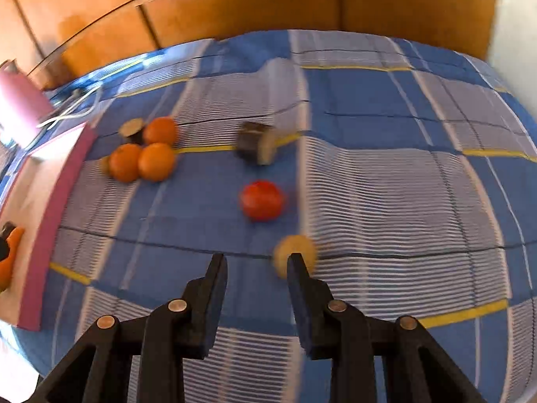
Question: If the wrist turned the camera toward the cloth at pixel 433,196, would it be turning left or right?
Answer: right

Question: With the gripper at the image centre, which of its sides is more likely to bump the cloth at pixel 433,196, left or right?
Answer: right

